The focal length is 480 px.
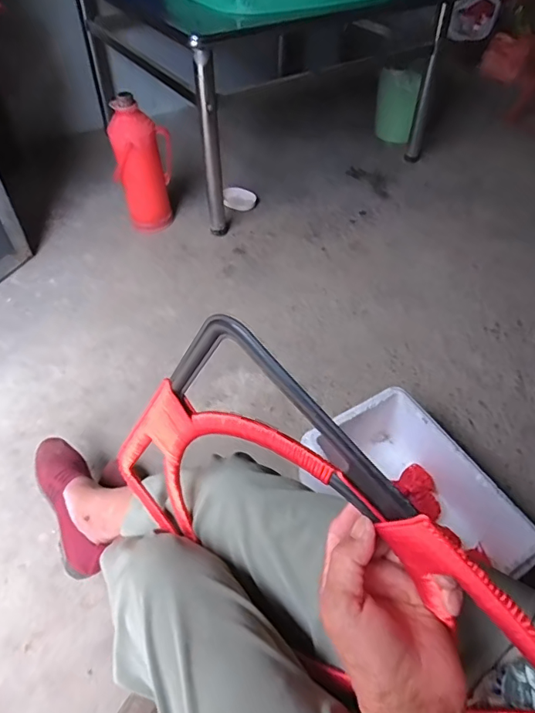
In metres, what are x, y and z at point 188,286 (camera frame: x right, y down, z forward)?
(-0.220, -0.197, 1.324)

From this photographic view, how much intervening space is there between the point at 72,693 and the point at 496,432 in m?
0.874

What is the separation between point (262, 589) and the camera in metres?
0.450

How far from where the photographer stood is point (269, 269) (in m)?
1.378

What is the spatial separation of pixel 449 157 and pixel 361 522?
70.00 inches

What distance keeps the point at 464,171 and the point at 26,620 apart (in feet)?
5.823

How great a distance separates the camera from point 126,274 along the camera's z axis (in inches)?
53.41

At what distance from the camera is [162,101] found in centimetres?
223.6

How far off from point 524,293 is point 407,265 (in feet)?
1.045

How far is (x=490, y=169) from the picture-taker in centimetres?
163.7

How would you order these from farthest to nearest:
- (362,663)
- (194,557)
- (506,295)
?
(506,295) > (194,557) > (362,663)

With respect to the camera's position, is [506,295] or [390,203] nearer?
[506,295]

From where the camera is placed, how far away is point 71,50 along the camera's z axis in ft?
5.655

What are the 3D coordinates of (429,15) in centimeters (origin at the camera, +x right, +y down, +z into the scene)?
(51.7, -108.6, 147.8)

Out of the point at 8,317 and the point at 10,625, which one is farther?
the point at 8,317

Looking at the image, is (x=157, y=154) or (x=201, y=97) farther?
(x=157, y=154)

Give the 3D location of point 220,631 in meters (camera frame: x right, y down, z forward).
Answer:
(-0.036, 0.210, 0.372)

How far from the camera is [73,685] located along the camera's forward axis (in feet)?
2.320

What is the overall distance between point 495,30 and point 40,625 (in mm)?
2854

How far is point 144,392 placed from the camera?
1.063 meters

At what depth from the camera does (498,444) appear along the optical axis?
97.8cm

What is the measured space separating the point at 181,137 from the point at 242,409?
6.155 feet

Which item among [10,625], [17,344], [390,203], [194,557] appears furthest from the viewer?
[390,203]
